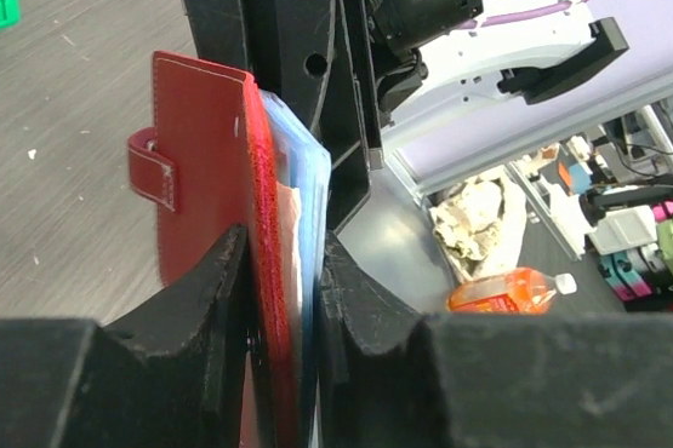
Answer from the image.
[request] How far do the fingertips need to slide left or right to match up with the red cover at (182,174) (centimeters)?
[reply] left 2.9 centimeters
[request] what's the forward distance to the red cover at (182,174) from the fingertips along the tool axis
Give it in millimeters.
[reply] 17 millimeters
